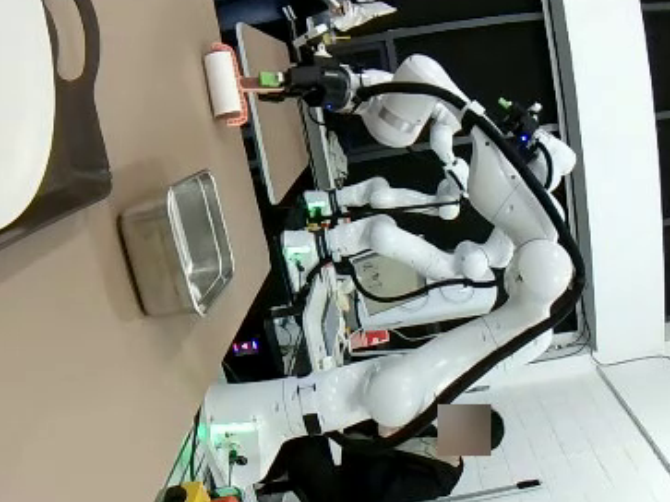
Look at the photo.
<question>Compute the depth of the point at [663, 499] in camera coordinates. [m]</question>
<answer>3.17 m</answer>
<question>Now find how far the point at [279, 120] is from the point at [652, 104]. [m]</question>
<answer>3.21 m</answer>
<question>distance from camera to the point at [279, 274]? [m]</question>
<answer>2.23 m</answer>
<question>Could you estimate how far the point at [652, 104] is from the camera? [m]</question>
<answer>4.47 m</answer>
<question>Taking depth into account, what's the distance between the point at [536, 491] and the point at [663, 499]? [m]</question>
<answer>0.75 m</answer>
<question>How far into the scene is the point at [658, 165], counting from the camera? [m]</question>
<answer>4.55 m</answer>
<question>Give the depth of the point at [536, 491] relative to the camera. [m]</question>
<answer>3.58 m</answer>
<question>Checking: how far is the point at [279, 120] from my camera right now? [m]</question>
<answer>2.57 m</answer>
